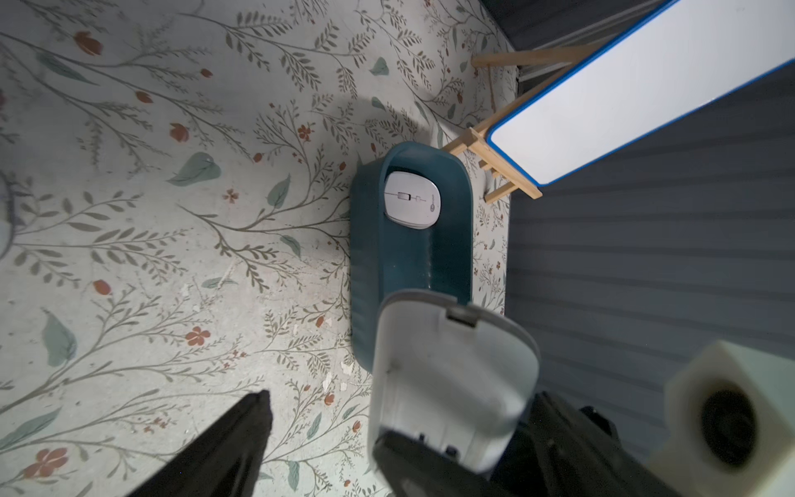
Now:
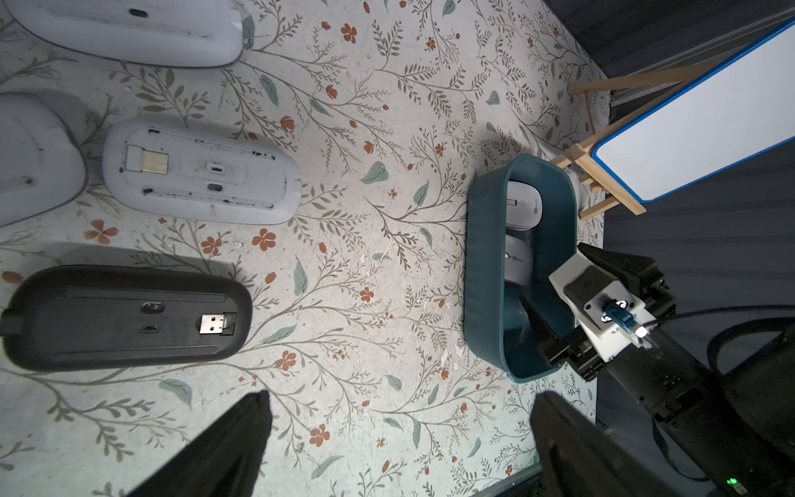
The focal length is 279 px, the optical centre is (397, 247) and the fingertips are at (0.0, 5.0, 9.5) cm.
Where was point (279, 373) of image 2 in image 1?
[33, 484]
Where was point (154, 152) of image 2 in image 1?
out of view
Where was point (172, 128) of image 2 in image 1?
out of view
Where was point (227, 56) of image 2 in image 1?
out of view
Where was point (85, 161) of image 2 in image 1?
out of view
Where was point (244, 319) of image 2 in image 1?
out of view
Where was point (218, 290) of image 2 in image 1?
out of view
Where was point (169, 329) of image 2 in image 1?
out of view
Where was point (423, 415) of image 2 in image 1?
[301, 452]
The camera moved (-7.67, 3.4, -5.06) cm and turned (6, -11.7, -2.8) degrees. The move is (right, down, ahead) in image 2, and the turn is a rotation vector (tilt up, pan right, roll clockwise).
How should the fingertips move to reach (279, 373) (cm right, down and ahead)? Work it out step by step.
In image 1: (33, 484)
Lens distortion: small
Without the rotation = (33, 484) rotated by (-6, 11.7, 2.8) degrees = (125, 465)
Shift in x = 125 - 279 = -154 px
Pixels from centre = 125 - 397 = -272 px
Depth = (focal length * move right - pixels from centre * move ahead) / shift = (279 * (-7.67) - (-272) * (-5.06)) / (-154) = (-2139.93 - 1376.32) / (-154) = -3516.25 / (-154) = 22.8 cm
Right of the camera ~ -9.7 cm
Down from the camera ~ 9.7 cm
From the fingertips = (right, down, depth) - fingertips = (-9.7, 9.7, 22.8) - (0.0, 5.0, 9.5) = (-9.7, 4.7, 13.3) cm
Between the fingers? no
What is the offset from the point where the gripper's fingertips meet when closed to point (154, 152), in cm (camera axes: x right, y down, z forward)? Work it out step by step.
In image 1: out of view, so can't triangulate
Depth by eye ~ 17.0 cm
Right of the camera ~ -14.8 cm
Down from the camera ~ -5.4 cm
From the fingertips = (right, down, depth) - fingertips = (-14.8, -5.4, 17.0) - (0.0, 5.0, 9.5) = (-14.8, -10.4, 7.5) cm
Between the fingers? no
